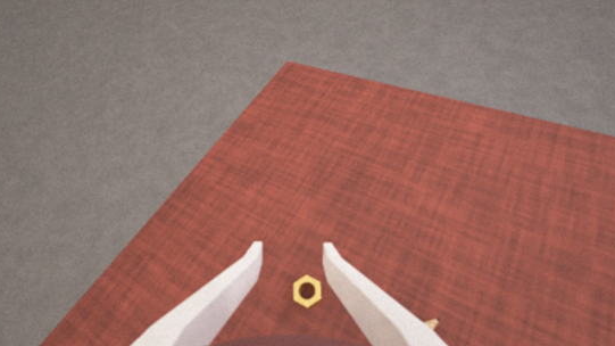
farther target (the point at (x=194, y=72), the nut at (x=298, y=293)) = point at (x=194, y=72)
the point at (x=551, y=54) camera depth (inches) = 53.6
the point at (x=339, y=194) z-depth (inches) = 10.7
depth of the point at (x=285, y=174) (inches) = 11.4
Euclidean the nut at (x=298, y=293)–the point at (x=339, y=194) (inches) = 3.6
